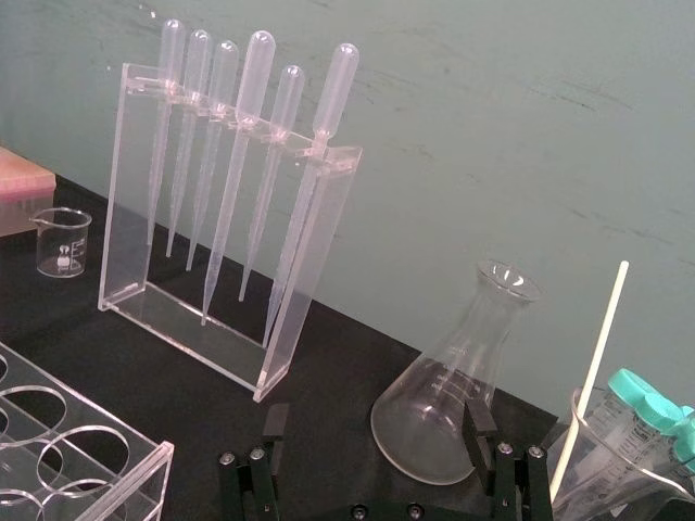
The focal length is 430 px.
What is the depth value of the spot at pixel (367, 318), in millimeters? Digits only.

735

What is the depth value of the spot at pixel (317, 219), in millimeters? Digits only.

259

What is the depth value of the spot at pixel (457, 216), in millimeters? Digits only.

631

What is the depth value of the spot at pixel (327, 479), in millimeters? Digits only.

269

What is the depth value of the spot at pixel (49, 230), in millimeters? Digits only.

339

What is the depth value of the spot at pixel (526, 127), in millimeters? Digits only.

564

